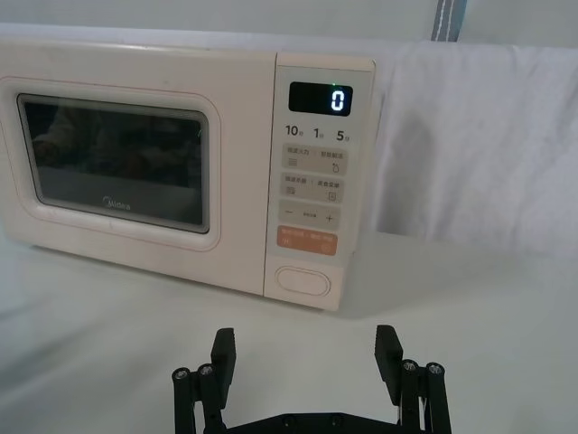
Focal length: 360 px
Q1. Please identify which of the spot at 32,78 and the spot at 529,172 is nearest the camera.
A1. The spot at 32,78.

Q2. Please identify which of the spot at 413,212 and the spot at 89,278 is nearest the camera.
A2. The spot at 89,278.

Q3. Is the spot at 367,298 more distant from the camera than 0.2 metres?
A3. Yep.

